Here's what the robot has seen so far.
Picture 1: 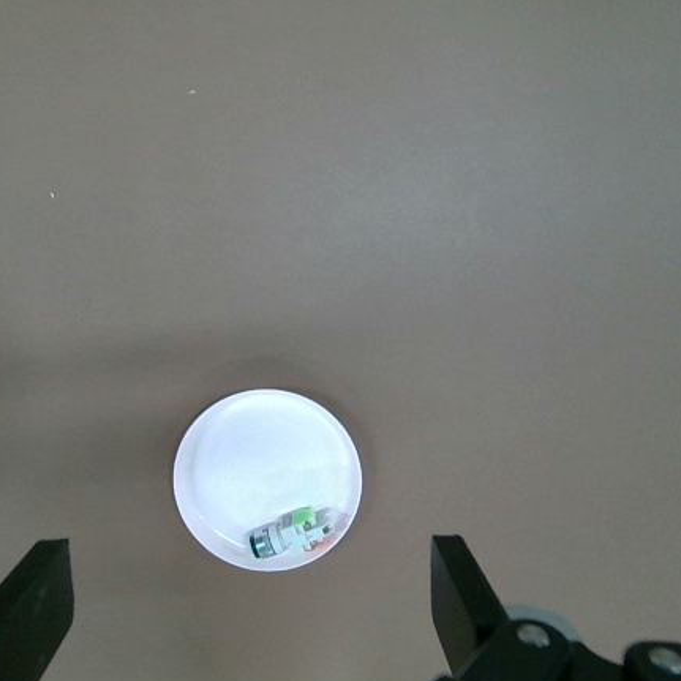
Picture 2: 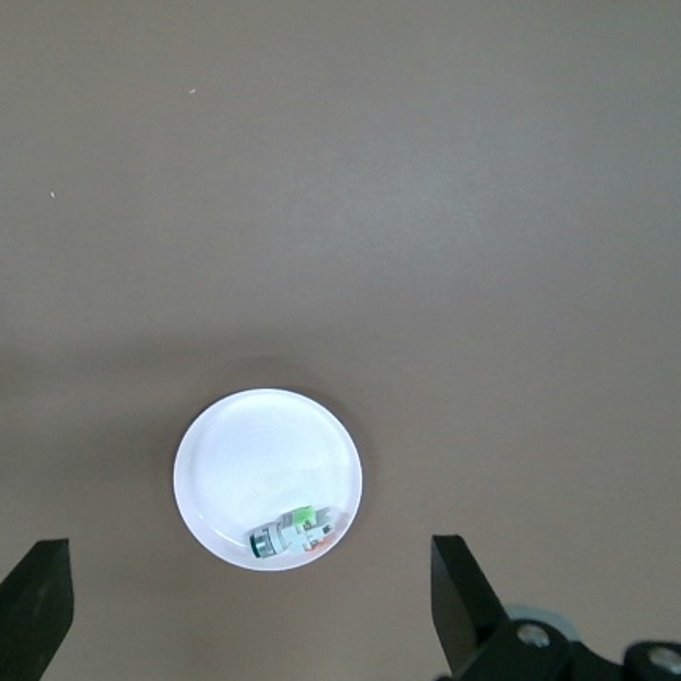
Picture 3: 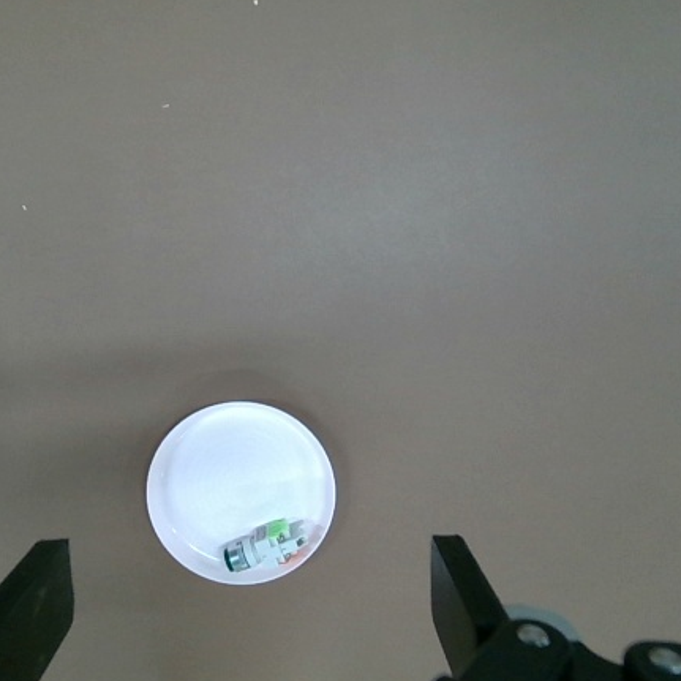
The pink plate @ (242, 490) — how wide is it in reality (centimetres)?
18.4 cm
